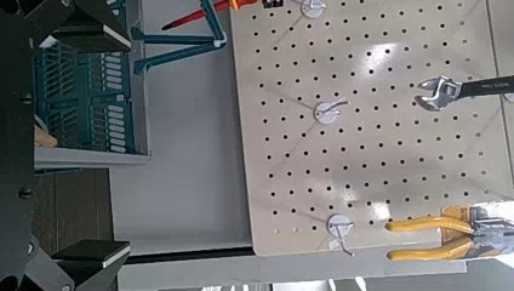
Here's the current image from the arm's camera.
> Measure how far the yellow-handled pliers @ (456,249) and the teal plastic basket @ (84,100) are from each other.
Somewhere around 19.8 inches.
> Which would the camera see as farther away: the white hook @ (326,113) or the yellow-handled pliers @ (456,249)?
Looks like the white hook.
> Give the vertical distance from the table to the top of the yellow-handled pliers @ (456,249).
Its top is 4.9 inches up.
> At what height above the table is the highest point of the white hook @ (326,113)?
It reaches 2.2 inches.
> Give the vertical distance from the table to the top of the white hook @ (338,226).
It reaches 4.4 inches.
